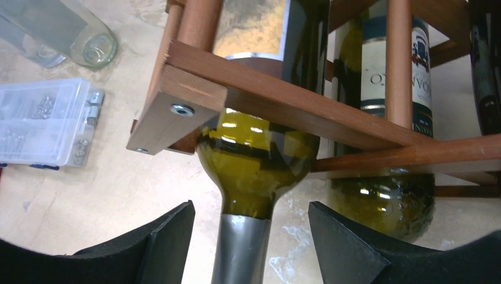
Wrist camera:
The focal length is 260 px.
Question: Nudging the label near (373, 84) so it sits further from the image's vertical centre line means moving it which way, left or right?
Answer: right

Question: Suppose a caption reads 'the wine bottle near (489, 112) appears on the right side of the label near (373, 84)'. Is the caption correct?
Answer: yes

